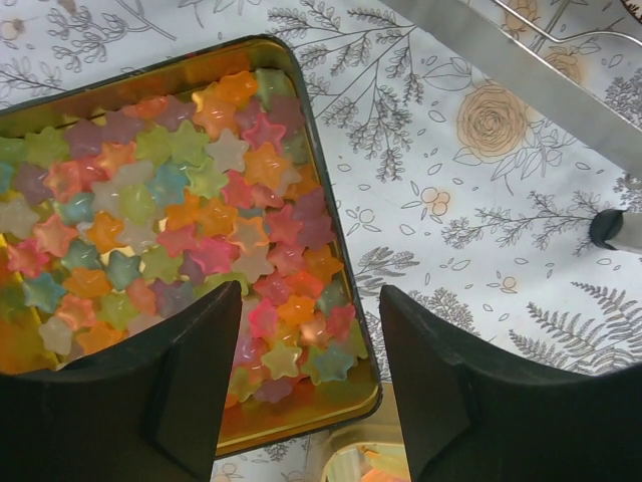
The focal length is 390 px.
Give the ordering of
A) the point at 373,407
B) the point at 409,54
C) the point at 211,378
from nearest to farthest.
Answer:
the point at 211,378 < the point at 373,407 < the point at 409,54

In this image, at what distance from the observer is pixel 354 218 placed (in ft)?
0.715

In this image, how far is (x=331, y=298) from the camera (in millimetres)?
214

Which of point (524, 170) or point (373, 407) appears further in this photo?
point (524, 170)

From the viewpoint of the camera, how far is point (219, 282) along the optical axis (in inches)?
8.20

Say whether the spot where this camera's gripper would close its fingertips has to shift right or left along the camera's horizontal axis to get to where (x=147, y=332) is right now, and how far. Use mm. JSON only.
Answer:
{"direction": "left", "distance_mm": 39}

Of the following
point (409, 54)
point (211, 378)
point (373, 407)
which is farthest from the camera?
point (409, 54)

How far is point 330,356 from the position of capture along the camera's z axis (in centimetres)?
21.5

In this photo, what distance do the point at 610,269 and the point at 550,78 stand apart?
14.9 cm

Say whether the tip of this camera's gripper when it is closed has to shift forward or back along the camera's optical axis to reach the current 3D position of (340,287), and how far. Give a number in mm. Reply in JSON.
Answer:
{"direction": "forward", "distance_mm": 64}

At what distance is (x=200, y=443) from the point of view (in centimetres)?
9.8

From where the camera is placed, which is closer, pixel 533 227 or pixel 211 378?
pixel 211 378

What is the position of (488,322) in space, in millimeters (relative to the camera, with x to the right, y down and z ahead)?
(105, 47, 234)

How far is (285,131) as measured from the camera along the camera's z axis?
19.0 cm

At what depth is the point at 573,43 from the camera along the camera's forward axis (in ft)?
0.678

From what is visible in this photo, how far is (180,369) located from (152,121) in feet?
0.481

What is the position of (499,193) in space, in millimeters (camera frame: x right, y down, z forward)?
(104, -29, 220)

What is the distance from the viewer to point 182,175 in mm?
195

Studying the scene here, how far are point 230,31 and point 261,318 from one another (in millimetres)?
149

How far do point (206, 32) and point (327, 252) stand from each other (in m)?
0.127

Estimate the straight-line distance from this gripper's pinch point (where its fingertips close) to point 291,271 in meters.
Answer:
0.060

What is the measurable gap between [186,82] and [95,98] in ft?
0.129

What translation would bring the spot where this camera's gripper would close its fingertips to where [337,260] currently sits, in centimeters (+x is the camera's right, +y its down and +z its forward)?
(1.4, -1.0, 5.9)

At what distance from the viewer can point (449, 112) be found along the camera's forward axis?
0.690 ft

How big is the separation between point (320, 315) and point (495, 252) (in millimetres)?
107

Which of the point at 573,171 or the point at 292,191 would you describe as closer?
the point at 292,191

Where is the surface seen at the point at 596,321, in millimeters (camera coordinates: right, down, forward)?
(173, 47, 238)
